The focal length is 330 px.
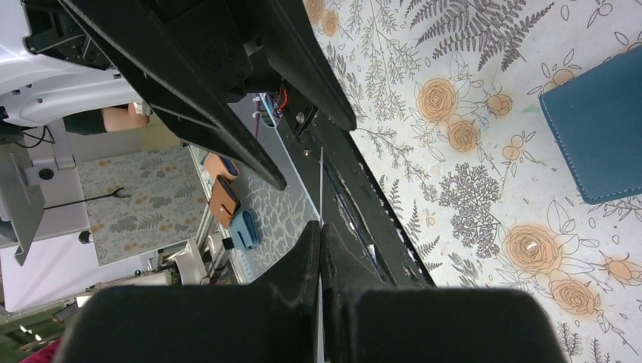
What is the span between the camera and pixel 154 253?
201.4cm

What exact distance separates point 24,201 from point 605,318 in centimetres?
81.7

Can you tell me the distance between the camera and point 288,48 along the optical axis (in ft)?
0.505

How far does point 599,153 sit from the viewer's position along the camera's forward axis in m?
0.195

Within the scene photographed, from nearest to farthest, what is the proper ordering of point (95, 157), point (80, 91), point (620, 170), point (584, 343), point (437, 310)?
point (437, 310)
point (620, 170)
point (584, 343)
point (80, 91)
point (95, 157)

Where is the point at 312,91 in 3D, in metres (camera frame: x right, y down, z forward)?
(-0.006, -0.047, 0.164)

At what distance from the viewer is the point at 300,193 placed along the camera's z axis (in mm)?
510

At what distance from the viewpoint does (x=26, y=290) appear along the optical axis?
2192mm

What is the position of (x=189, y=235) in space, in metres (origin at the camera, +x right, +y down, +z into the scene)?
(-0.852, 0.319, 2.066)

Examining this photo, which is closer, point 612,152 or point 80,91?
point 612,152

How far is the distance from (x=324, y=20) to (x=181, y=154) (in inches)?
84.72

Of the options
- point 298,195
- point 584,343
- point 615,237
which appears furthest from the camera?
point 298,195

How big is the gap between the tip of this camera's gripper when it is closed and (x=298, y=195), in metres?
0.366

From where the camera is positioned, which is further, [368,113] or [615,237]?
[368,113]

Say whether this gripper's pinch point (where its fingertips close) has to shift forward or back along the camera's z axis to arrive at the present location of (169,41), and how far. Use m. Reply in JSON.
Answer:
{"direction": "back", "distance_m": 0.023}

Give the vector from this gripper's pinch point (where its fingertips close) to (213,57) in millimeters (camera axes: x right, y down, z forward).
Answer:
(-58, -87, 24)

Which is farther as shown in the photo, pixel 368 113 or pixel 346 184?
pixel 346 184

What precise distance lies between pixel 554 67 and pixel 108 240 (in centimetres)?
228.0

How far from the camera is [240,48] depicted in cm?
18.1

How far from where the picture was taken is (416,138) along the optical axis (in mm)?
323

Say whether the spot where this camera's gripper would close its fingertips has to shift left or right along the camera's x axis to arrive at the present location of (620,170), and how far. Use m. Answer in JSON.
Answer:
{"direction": "right", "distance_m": 0.174}

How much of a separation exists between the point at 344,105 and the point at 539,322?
0.131 m

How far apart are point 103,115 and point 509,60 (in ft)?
5.386

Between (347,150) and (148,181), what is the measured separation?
83.33 inches

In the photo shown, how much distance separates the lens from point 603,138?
0.634ft

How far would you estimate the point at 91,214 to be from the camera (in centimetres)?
197.7

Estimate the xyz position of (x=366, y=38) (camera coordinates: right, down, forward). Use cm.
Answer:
(4.6, -15.7, 34.9)
